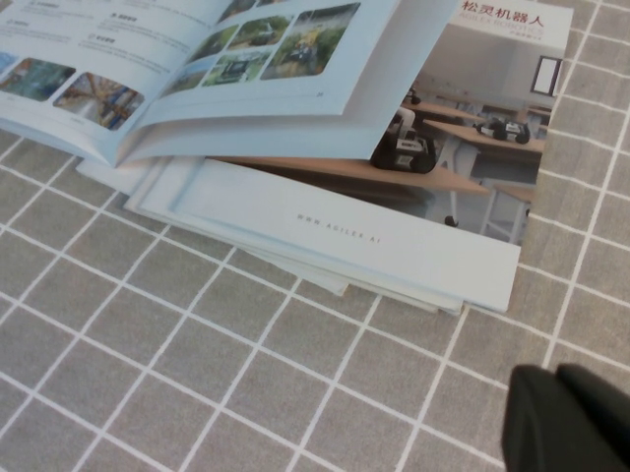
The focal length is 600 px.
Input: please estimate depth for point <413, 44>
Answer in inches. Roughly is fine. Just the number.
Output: 13
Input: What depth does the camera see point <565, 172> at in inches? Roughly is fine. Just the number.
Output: 16
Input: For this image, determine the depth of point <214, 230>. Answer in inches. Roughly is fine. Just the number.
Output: 15
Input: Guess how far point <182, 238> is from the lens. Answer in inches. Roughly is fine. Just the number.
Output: 15
